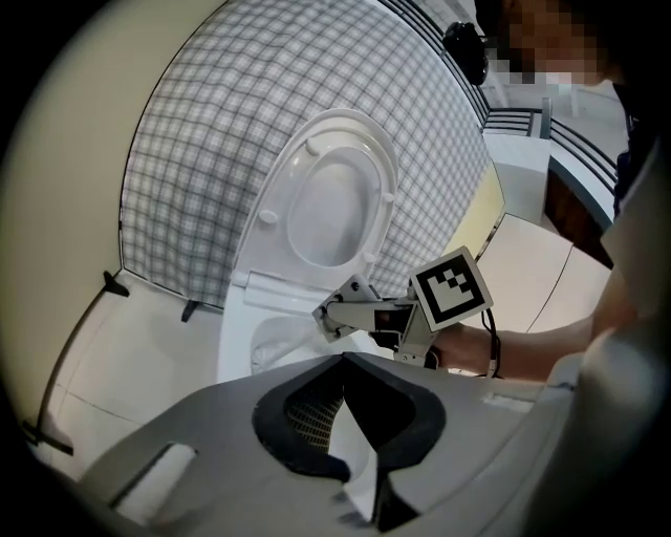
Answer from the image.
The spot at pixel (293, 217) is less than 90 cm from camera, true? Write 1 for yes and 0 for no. 1
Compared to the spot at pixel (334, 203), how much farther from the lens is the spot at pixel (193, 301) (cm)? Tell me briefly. It's 18.3 cm farther away.
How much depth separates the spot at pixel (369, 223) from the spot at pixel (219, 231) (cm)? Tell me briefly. by 7.8 cm
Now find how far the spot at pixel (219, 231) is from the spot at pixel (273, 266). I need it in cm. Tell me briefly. My estimate is 36.9 cm.
